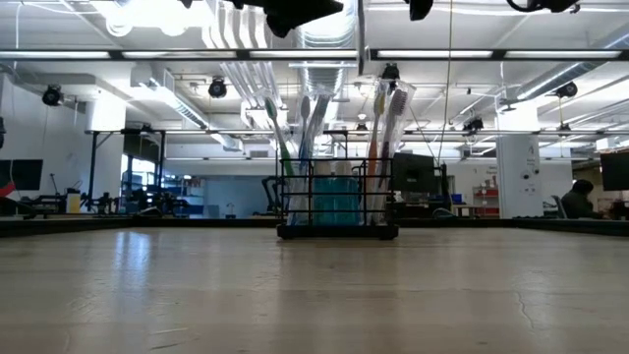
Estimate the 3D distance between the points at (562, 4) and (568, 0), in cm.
0.7
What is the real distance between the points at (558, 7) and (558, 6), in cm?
0.2
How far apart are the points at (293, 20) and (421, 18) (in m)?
0.185
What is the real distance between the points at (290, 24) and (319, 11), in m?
0.047
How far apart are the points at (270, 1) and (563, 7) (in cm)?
36.6
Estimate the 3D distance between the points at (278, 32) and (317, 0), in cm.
8.3
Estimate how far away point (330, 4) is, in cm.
44.4
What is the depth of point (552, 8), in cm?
38.9
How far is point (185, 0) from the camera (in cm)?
42.5
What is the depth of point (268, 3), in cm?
43.4
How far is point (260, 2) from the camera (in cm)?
41.9
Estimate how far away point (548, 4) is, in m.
0.387
